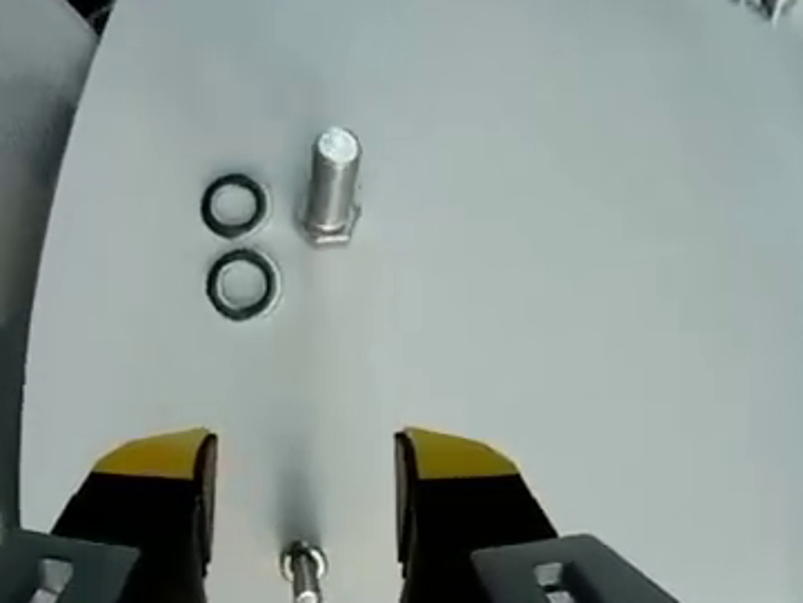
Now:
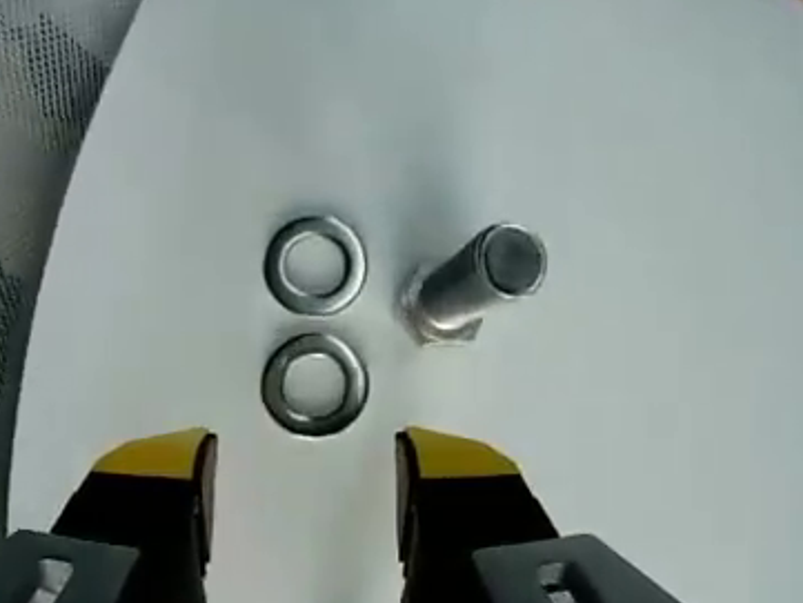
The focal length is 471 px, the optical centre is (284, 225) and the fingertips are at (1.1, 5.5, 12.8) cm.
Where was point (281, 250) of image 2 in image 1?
[212, 198]
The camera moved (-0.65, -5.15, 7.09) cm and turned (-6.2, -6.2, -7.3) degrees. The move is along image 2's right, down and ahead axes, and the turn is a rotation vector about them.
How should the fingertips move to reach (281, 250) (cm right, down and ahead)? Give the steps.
In image 1: (212, 198)
Lens distortion: small
Corrected for the turn = (212, 198) rotated by (6.2, 6.2, 7.3) degrees = (270, 141)
Disparity in y = 141 − 250 = -109 px
Pixels from centre = 141 − 225 = -84 px
Depth = (focal length × move down − pixels from centre × move ahead) / disparity = (471 × (-5.15) − (-84) × 7.09) / (-109) = (-2425.65 − (-595.56)) / (-109) = -1830.09 / (-109) = 16.8 cm
Right of the camera = (x − centre x) × depth / focal length = (281 − 284) × 16.8 / 471 = -0.1 cm
Down from the camera = (y − centre y) × depth / focal length = (250 − 225) × 16.8 / 471 = 0.9 cm
Offset = (right, down, depth) − fingertips = (-0.1, 0.9, 16.8) − (1.1, 5.5, 12.8) = (-1.2, -4.6, 4.0) cm
Between the fingers? no
